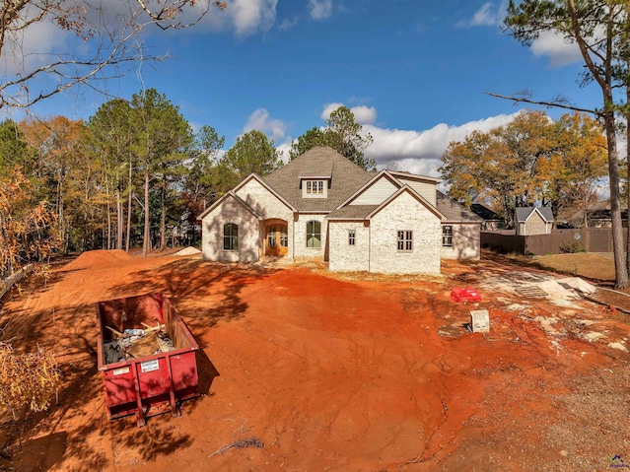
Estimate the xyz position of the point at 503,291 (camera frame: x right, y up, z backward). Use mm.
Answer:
(9313, -2724, -16609)

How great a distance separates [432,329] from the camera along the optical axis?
484 inches

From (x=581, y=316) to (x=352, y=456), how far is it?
1128cm

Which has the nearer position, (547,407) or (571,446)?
(571,446)

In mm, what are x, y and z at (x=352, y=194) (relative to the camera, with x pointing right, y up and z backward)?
(2653, 2943, -23769)

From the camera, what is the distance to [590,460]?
582 cm

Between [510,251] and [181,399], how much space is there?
108 feet

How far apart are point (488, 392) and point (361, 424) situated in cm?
336

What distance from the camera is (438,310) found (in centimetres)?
1416

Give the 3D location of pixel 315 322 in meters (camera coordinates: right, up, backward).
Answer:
(0.04, -3.36, -13.02)

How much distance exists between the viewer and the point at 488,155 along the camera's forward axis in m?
41.1

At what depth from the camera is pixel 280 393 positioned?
8328mm

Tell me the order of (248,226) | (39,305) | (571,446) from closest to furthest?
(571,446), (39,305), (248,226)

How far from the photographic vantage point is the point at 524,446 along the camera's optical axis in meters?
6.23

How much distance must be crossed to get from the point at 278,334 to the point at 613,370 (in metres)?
9.63

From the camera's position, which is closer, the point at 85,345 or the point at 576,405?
the point at 576,405

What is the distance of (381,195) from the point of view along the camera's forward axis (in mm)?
22349

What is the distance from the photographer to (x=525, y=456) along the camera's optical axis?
5976mm

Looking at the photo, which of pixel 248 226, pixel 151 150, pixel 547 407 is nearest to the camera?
pixel 547 407

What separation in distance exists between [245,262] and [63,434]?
55.7 feet

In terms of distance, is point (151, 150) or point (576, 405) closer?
point (576, 405)

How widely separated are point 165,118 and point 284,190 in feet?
42.5

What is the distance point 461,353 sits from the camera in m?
10.4
